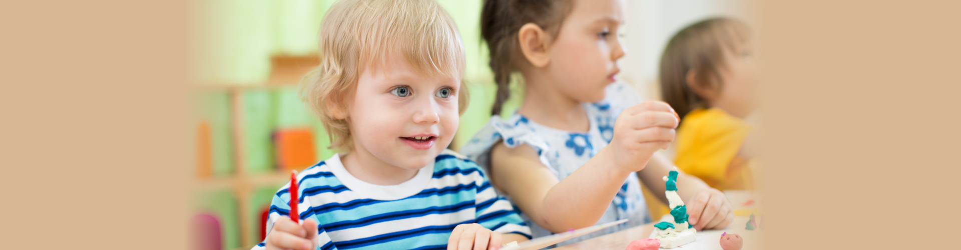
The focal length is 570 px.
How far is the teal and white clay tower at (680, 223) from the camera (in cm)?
59.0
